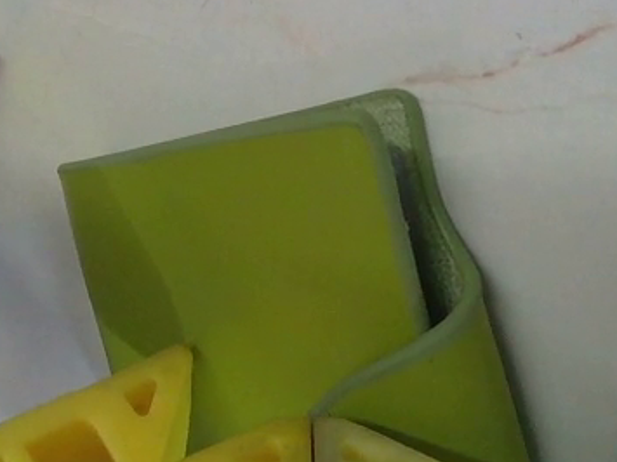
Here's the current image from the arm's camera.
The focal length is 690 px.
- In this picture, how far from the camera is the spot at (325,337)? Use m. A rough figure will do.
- 0.10 m
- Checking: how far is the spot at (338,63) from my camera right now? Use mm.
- 102 mm
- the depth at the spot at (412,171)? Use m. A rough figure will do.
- 0.10 m
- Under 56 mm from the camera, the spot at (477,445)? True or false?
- false
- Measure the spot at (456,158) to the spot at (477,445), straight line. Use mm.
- 38 mm
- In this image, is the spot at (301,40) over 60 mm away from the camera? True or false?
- true
